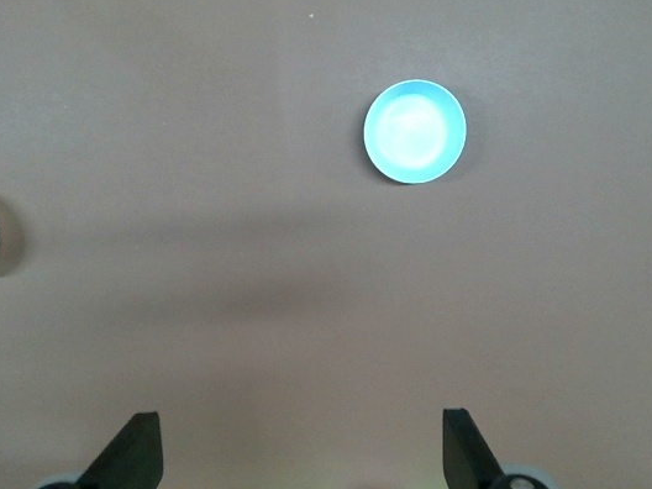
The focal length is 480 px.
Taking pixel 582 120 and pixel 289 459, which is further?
pixel 289 459

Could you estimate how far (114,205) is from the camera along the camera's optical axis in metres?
0.65

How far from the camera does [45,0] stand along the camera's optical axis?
0.60 metres

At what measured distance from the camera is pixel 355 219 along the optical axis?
636 mm

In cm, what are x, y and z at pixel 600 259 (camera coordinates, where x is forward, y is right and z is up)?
(62.7, 36.6, -2.1)

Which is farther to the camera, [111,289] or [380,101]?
[111,289]

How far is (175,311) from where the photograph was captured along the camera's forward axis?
68.1 cm

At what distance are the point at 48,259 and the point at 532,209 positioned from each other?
0.67m

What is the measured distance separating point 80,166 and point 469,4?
541 millimetres

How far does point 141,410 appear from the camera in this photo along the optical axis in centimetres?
72.0

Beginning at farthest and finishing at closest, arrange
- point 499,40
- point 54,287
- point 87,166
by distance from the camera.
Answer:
point 54,287
point 87,166
point 499,40

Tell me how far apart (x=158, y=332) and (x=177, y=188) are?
0.21 m

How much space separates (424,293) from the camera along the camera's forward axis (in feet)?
2.14

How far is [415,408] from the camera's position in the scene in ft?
2.27

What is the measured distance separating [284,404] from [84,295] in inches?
12.89

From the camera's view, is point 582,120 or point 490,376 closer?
point 582,120

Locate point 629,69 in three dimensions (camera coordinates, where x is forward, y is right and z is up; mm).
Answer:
(575, 373, 215)

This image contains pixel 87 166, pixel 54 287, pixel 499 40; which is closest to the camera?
pixel 499 40

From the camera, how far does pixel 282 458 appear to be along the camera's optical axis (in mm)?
723

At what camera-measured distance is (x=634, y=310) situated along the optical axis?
2.096 ft

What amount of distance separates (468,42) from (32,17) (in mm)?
548

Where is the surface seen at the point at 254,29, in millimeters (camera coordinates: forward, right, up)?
(592, -88, 267)

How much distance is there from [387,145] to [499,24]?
19.7cm
